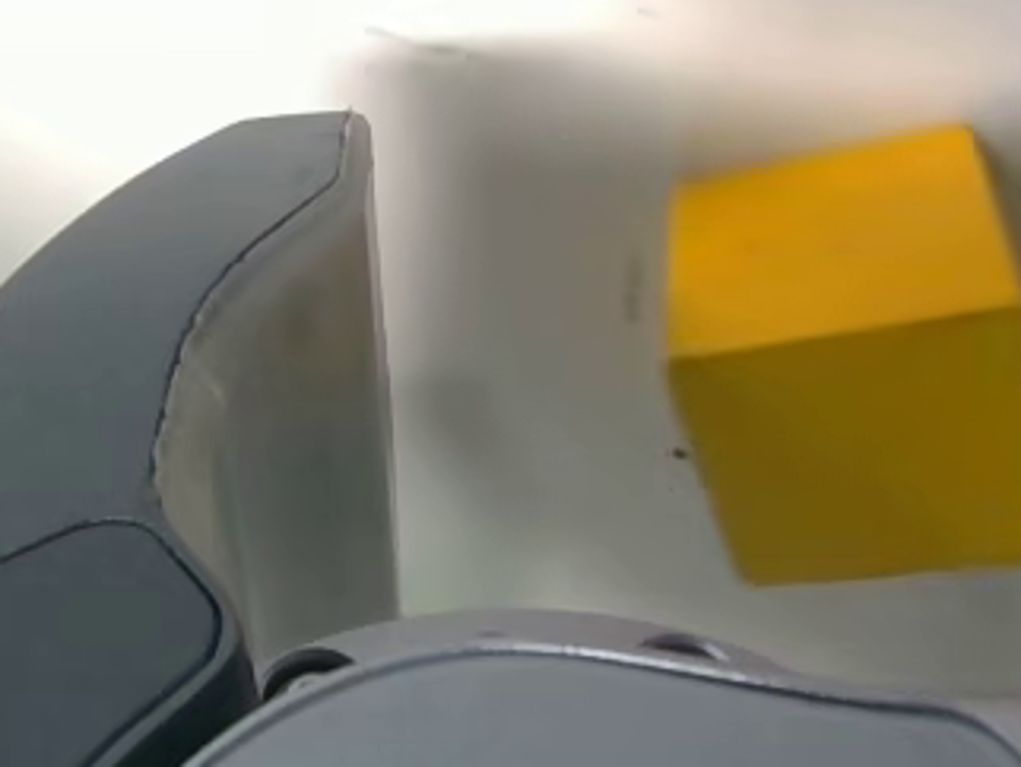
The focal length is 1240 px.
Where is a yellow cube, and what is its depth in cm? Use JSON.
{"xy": [870, 356], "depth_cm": 13.5}
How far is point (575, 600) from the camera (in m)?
0.232
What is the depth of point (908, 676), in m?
0.222
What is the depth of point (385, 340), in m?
0.207
